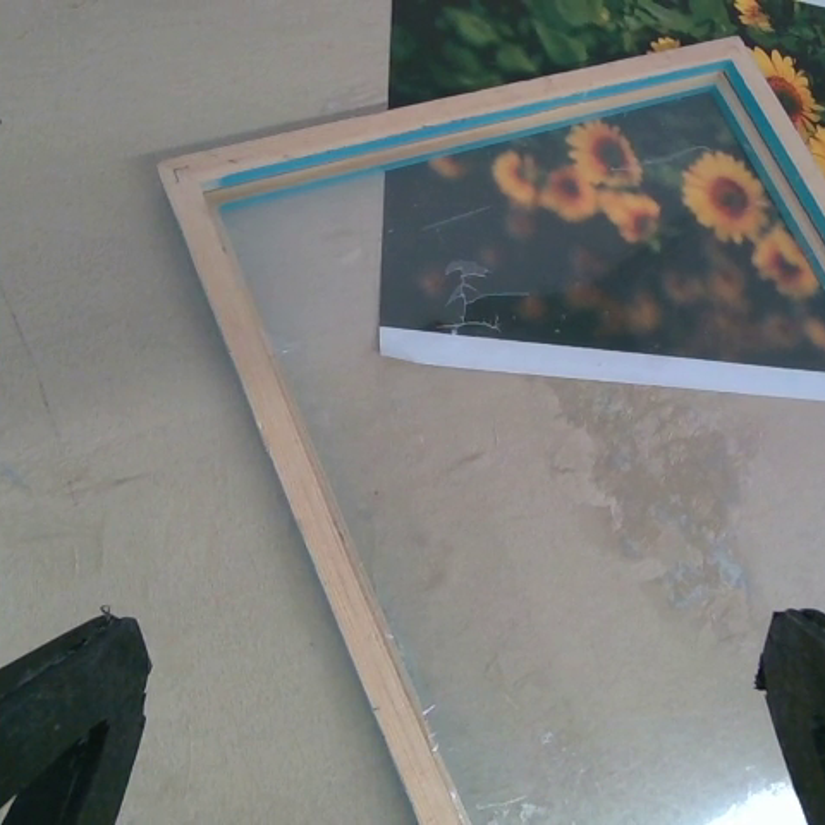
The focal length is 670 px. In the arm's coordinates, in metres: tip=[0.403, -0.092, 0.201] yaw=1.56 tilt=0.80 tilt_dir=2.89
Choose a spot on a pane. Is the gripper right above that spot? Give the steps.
Pane: pixel (581, 549)
Going straight down, the gripper lands at: (352, 645)
Error right in the image: about 0.103 m
Error up in the image: about 0.039 m
Image right, in the arm's axes = (cos(yaw), sin(yaw)) = (cos(1.56), sin(1.56)) = (0.011, 1.000)
Image up, in the arm's axes = (-sin(yaw), cos(yaw)) = (-1.000, 0.011)
Move = error right * image right + error up * image up = 0.103 * (0.011, 1.000) + 0.039 * (-1.000, 0.011) = (-0.038, 0.103) m
Target = tip + move = (0.403, -0.092) + (-0.038, 0.103) = (0.365, 0.011) m
Length of the move = sqrt((-0.038)^2 + 0.103^2) = 0.110 m
Lined up (within 0.02 m)? 0.110 >= 0.02, so no
